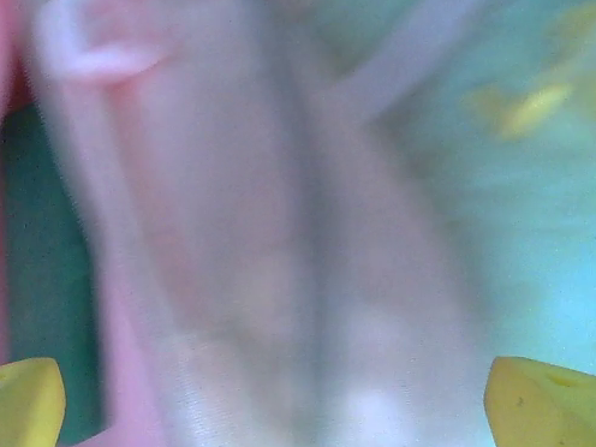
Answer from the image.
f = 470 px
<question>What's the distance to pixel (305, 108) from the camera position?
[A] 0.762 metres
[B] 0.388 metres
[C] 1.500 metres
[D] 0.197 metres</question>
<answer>D</answer>
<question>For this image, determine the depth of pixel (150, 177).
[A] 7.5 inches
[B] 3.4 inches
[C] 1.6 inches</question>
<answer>A</answer>
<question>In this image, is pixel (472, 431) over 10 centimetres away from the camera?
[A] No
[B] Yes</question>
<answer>B</answer>
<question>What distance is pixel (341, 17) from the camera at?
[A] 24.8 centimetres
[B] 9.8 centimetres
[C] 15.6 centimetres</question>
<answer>A</answer>
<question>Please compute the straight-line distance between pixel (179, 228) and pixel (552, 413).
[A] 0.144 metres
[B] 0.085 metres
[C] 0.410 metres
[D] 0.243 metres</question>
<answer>A</answer>
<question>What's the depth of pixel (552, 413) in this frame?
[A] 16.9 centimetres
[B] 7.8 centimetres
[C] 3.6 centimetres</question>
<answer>B</answer>
